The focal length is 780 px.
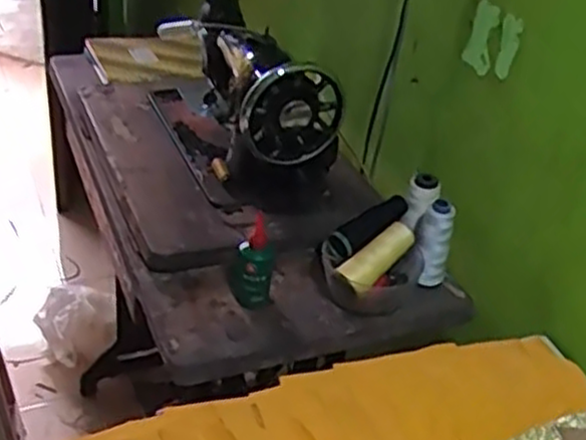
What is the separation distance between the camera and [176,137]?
1272 mm

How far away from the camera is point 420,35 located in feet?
3.56

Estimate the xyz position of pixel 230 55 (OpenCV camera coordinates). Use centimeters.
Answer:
(-9.7, -25.3, 119.5)

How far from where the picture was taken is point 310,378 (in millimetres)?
811

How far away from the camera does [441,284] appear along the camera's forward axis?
99.3 centimetres

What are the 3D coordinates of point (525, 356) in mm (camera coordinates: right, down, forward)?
(262, 153, 881)

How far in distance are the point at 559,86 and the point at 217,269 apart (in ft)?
1.53

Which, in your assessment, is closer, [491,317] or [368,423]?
[368,423]

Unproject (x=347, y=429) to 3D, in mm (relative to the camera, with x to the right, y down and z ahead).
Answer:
(53, 203, 761)

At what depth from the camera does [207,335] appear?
2.887 ft

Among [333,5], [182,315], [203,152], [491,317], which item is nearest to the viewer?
[182,315]

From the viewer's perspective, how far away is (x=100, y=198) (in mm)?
1208

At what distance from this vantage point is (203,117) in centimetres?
129.5

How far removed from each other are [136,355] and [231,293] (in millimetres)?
889

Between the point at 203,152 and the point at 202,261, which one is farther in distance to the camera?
the point at 203,152

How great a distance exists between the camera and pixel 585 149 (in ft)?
2.84

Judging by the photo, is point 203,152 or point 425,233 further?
point 203,152

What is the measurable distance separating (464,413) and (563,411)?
0.361 ft

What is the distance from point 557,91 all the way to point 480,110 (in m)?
0.14

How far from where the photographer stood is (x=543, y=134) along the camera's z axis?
91.5 cm

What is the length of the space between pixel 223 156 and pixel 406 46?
310mm

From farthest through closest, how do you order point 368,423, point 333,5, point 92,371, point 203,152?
point 92,371 → point 333,5 → point 203,152 → point 368,423

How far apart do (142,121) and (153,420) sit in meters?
0.66
